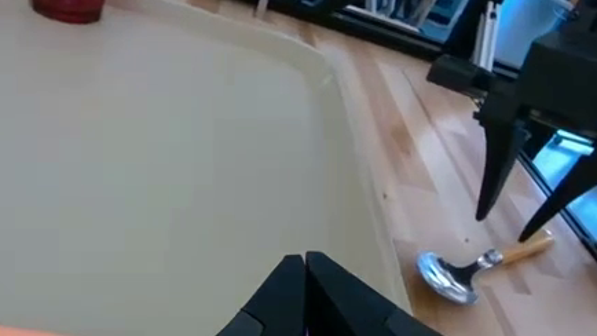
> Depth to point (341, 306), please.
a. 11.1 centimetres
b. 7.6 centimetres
b
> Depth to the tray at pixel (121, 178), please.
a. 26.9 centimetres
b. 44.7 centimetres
a
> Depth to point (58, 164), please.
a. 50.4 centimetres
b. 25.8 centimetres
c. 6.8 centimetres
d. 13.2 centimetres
b
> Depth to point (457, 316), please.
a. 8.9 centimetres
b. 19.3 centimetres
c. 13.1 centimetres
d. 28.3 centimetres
d
